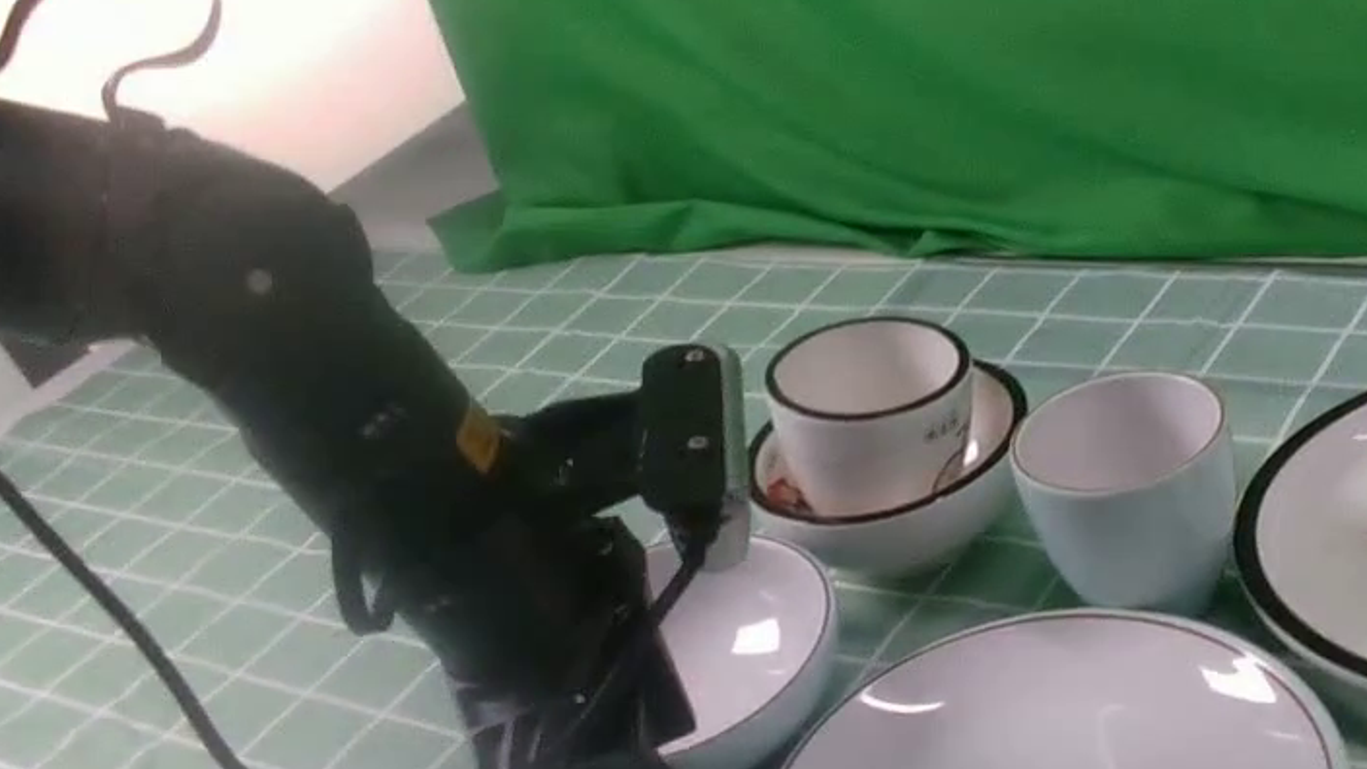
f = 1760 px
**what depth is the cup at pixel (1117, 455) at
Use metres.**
0.620 metres.

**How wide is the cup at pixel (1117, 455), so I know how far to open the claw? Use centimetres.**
7.3 centimetres.

